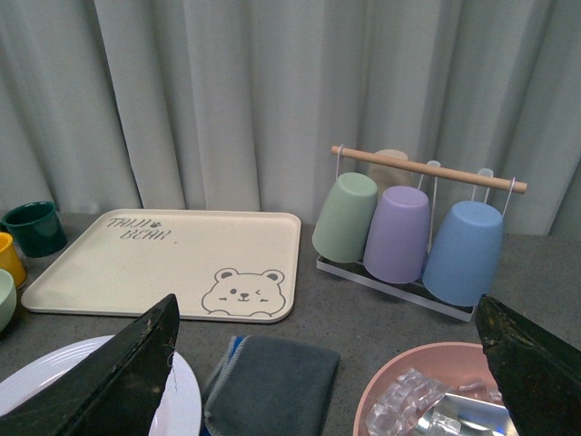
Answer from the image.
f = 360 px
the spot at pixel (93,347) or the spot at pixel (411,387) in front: spot at pixel (411,387)
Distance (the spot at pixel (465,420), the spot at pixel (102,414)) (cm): 29.8
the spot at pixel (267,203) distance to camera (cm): 70.7
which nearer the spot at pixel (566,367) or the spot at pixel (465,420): spot at pixel (566,367)
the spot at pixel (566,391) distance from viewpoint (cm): 7.1
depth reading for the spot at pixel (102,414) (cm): 6.7
